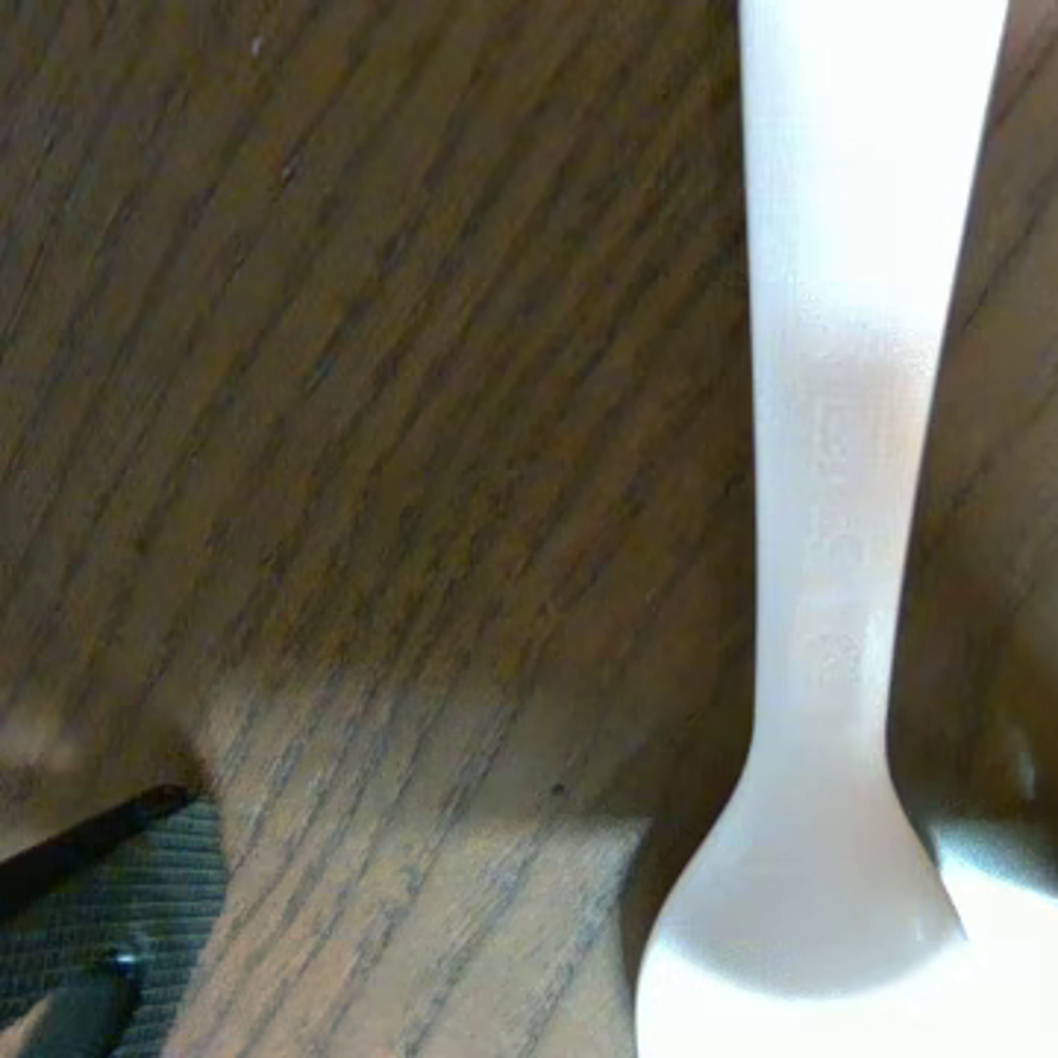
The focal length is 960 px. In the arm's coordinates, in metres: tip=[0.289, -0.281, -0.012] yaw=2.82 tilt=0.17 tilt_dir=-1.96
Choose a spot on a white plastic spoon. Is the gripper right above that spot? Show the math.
White plastic spoon: at (806, 953)
Where the gripper would land: (647, 866)
Error right in the image ≈ 0.015 m
Error up in the image ≈ -0.005 m
Image right, in the arm's axes = (cos(yaw), sin(yaw)) = (cos(2.82), sin(2.82)) = (-0.949, 0.316)
Image up, in the arm's axes = (-sin(yaw), cos(yaw)) = (-0.316, -0.949)
Move = error right × image right + error up × image up = 0.015 × (-0.949, 0.316) + (-0.005) × (-0.316, -0.949) = (-0.013, 0.009) m
Goal = tip + move = (0.289, -0.281) + (-0.013, 0.009) = (0.276, -0.272) m
Length of the move = √((-0.013)² + 0.009²) = 0.016 m
Lined up (within 0.02 m)? 0.016 < 0.02, so yes
